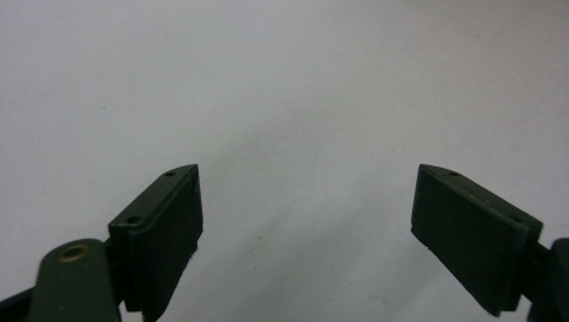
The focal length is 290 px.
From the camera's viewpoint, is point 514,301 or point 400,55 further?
point 400,55

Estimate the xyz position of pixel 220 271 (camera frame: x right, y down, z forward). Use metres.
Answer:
(-0.028, 0.049, 0.129)

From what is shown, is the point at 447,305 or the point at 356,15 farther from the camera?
the point at 356,15

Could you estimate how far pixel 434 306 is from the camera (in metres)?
0.117

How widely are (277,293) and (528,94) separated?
17.9cm

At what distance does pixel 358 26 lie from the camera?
0.203 m

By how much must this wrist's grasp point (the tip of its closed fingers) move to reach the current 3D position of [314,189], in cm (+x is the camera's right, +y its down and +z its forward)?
(0.6, 0.7, 3.3)

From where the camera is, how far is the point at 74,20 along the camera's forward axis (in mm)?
234

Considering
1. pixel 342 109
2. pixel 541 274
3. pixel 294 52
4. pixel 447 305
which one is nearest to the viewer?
pixel 541 274

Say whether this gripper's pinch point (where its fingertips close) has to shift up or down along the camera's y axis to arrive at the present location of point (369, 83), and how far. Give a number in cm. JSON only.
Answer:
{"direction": "up", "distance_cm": 5.5}

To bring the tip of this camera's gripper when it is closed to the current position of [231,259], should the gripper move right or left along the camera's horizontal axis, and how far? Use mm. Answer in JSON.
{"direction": "left", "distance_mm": 34}

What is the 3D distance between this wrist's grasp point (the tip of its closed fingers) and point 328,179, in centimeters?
3.8

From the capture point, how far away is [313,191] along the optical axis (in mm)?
146

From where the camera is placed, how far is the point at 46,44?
8.67 inches

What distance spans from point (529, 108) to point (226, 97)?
0.176 m

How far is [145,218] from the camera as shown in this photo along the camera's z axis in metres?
0.065

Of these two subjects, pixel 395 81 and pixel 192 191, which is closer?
pixel 192 191

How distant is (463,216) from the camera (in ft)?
0.252

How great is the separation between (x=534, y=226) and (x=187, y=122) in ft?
0.531

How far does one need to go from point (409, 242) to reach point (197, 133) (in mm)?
125

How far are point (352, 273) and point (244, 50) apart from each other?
0.156m

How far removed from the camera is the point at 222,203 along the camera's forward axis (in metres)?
0.146

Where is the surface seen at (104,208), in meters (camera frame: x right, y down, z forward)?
(-0.092, 0.024, 0.148)

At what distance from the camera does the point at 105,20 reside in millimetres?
232

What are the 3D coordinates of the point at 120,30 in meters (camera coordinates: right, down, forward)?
(-0.128, -0.102, 0.224)

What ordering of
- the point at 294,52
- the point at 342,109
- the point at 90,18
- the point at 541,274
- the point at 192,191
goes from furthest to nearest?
1. the point at 90,18
2. the point at 294,52
3. the point at 342,109
4. the point at 192,191
5. the point at 541,274
